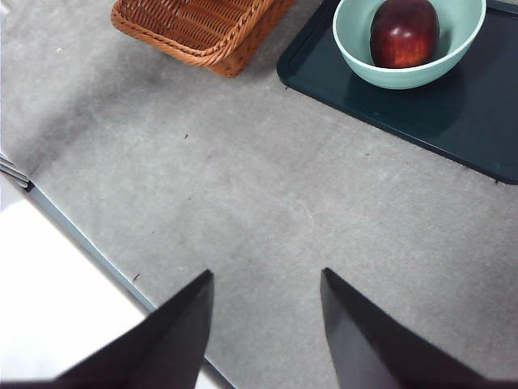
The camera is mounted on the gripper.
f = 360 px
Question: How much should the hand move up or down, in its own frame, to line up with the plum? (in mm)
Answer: up by 88

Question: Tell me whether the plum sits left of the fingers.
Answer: No

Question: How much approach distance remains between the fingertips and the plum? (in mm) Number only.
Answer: 225

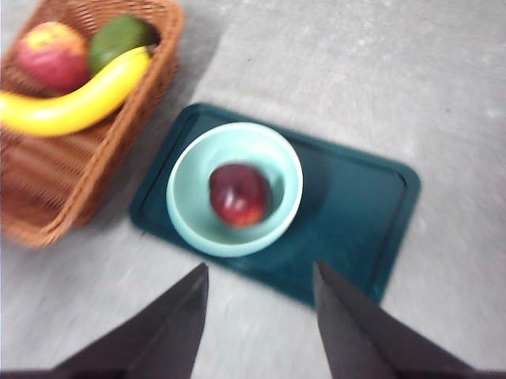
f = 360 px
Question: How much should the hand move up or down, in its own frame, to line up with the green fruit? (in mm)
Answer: up by 83

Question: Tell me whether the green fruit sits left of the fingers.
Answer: Yes

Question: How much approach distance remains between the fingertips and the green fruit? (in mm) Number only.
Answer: 306

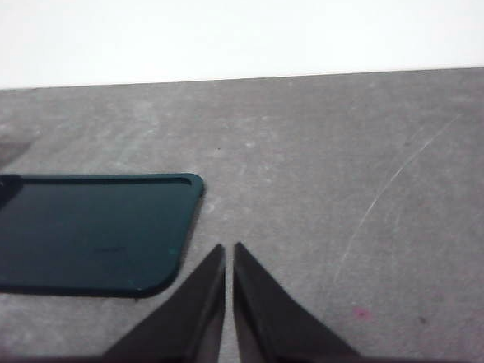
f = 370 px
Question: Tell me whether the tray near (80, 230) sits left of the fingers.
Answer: Yes

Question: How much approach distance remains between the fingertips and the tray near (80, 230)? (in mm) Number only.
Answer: 200

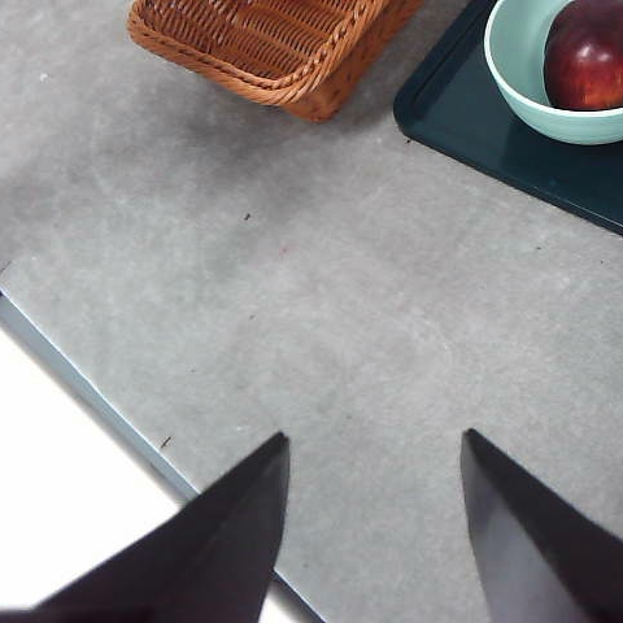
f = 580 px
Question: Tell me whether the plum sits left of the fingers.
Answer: No

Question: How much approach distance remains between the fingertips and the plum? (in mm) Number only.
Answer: 225

